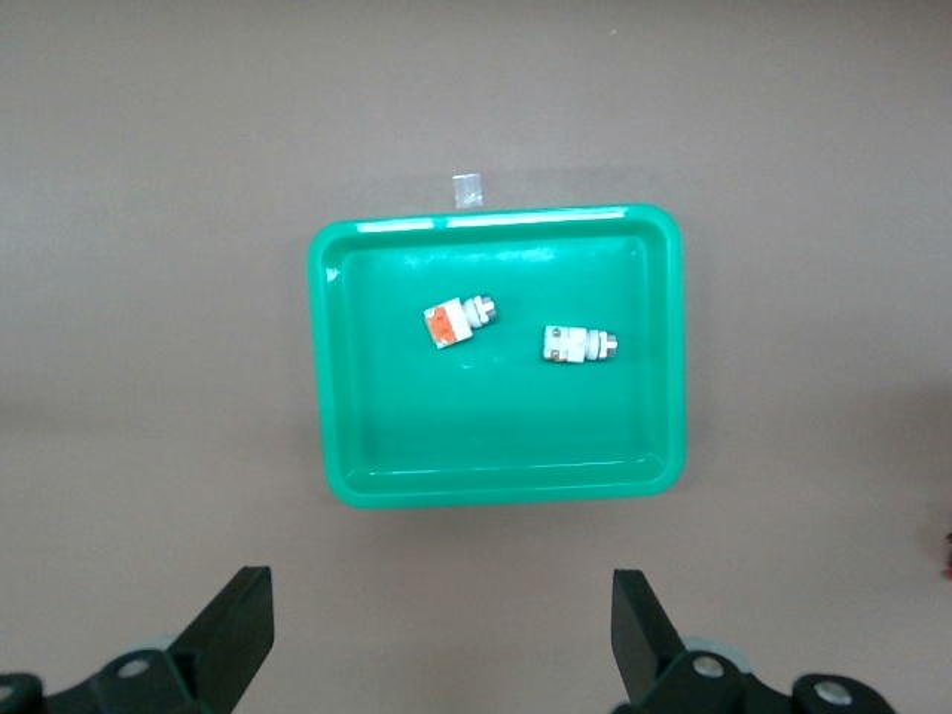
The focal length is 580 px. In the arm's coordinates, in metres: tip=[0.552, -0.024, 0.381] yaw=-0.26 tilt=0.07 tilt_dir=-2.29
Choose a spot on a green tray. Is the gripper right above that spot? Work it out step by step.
Green tray: at (467, 423)
Spot straight below the gripper: (482, 368)
Error right in the picture ≈ -0.015 m
Error up in the picture ≈ -0.053 m
Picture right, in the arm's axes = (cos(yaw), sin(yaw)) = (cos(-0.26), sin(-0.26)) = (0.966, -0.257)
Picture up, in the arm's axes = (-sin(yaw), cos(yaw)) = (0.257, 0.966)
Move = error right × picture right + error up × picture up = -0.015 × (0.966, -0.257) + (-0.053) × (0.257, 0.966) = (-0.028, -0.047) m
Goal = tip + move = (0.552, -0.024) + (-0.028, -0.047) = (0.524, -0.071) m
Distance to move = √((-0.028)² + (-0.047)²) = 0.055 m
Lined up (within 0.02 m)? 0.055 ≥ 0.02, so no
